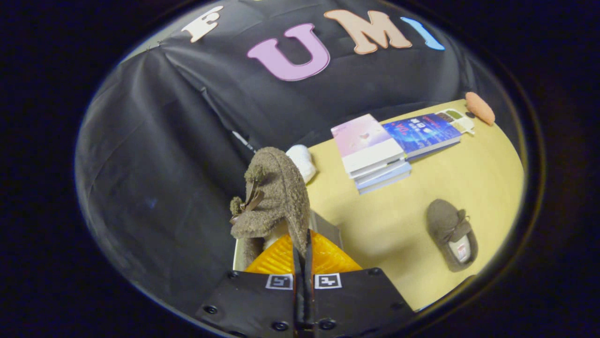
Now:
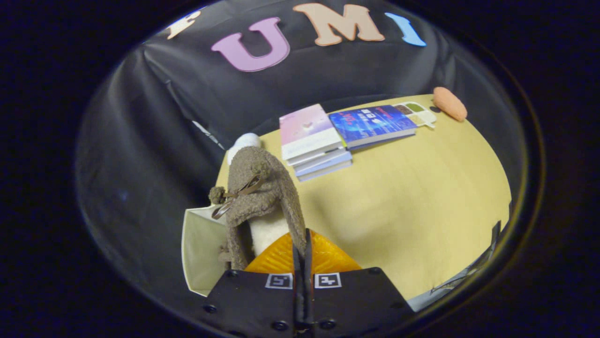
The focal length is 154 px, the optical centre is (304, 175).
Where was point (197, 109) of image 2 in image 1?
[237, 119]
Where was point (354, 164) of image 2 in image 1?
[412, 175]
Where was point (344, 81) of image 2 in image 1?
[386, 90]
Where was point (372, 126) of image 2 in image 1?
[425, 135]
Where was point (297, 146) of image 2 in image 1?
[358, 158]
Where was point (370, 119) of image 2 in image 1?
[421, 129]
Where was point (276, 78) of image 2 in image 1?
[320, 87]
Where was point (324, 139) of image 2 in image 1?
[385, 150]
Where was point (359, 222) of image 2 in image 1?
[421, 232]
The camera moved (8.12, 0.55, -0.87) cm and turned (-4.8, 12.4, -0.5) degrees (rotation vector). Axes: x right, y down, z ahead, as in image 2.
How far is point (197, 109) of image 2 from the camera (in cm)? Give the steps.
Same point in image 1: (237, 119)
Lens distortion: too large to triangulate
Depth ≈ 59.0 cm
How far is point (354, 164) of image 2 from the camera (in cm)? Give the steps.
Same point in image 1: (412, 175)
Lens distortion: too large to triangulate
Depth ≈ 43.6 cm
